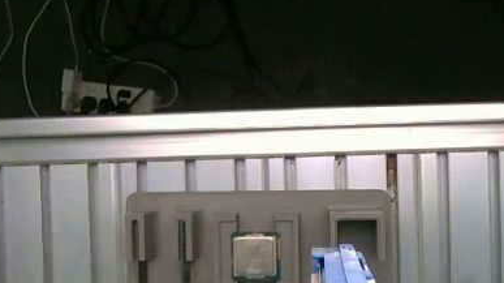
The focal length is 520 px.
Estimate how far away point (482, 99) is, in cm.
123.5
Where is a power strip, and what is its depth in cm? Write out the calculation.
Position in the image: (84, 97)
Endpoints: (61, 91), (153, 91)
Apparent size = 153 - 61 = 92 px
Actual size ≈ 21.3 cm
Depth = focal length · actual size / apparent size = 520 · 21.3 / 92 = 120.4 cm
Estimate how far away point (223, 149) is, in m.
0.41
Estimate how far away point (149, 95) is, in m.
1.22
